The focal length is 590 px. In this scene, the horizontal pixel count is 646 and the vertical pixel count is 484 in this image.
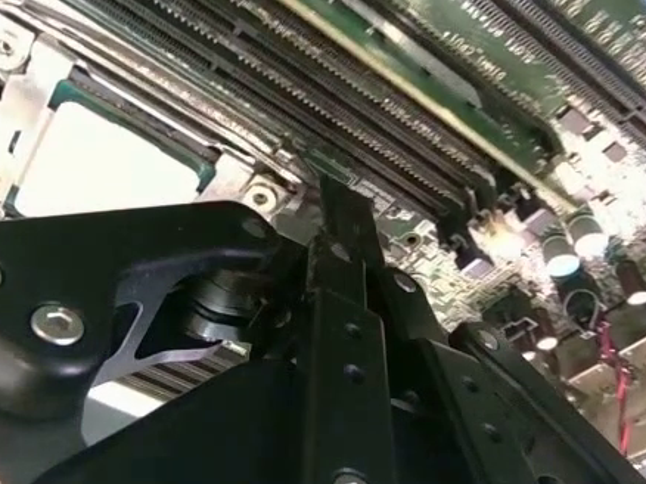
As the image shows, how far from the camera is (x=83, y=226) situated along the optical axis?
8.9cm

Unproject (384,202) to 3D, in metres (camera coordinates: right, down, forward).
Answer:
(0.017, -0.011, 0.167)

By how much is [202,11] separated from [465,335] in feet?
0.290

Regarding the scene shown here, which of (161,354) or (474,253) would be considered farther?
(474,253)

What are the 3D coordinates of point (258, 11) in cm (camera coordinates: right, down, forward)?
(-1.4, -5.0, 12.6)

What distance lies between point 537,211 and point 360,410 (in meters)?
0.083

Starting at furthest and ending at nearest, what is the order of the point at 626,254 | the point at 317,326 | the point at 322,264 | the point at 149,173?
the point at 626,254 → the point at 149,173 → the point at 322,264 → the point at 317,326

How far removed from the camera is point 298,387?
0.080m

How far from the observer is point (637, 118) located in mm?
133

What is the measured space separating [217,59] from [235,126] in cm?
1.8

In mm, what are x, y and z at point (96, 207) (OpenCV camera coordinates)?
(-62, -9, 156)

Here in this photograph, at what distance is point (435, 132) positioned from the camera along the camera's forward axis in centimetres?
14.4

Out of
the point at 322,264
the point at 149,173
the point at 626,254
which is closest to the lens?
the point at 322,264

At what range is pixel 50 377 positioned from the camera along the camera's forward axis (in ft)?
0.214

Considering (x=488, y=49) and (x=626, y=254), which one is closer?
(x=488, y=49)

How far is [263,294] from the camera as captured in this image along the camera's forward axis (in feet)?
0.372

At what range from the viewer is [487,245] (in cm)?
14.8

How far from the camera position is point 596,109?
0.140m

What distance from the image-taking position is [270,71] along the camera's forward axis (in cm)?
13.6

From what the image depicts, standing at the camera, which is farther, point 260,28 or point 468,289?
point 468,289

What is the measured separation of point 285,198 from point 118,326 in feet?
0.242

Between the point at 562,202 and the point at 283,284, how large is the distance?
0.068 meters

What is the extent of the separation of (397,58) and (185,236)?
67 millimetres
